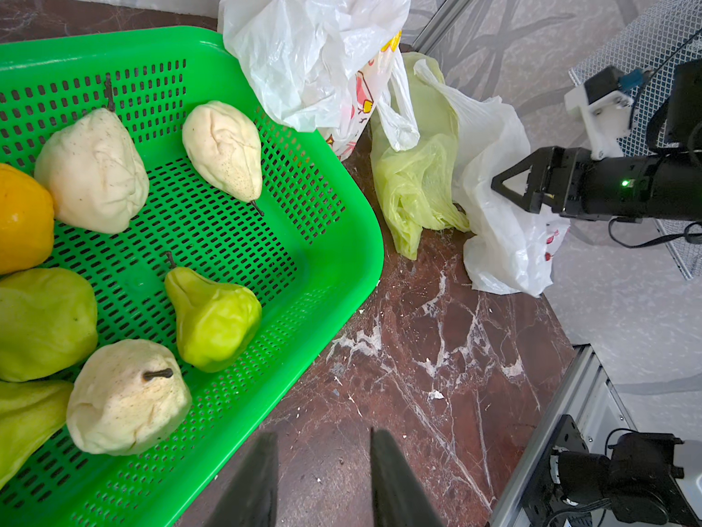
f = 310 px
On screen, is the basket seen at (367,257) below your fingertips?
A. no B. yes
A
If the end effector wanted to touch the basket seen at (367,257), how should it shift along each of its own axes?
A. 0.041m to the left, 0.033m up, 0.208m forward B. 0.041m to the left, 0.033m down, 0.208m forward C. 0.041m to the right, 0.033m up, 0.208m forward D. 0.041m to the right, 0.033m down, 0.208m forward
D
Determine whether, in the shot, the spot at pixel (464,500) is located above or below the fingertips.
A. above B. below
B
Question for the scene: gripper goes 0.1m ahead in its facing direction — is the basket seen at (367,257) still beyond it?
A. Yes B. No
A
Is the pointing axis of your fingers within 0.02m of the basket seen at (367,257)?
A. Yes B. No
B
